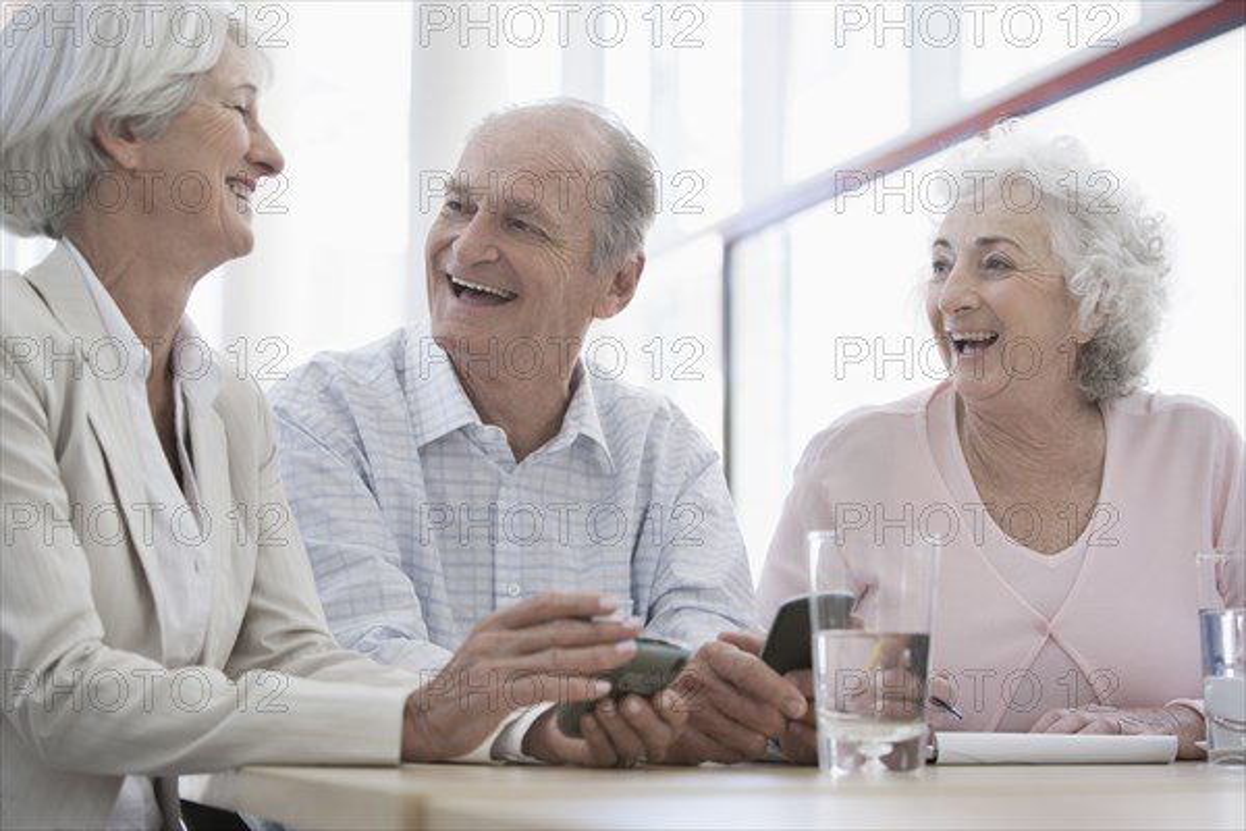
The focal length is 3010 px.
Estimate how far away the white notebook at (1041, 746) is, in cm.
191.5
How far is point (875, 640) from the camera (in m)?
1.75
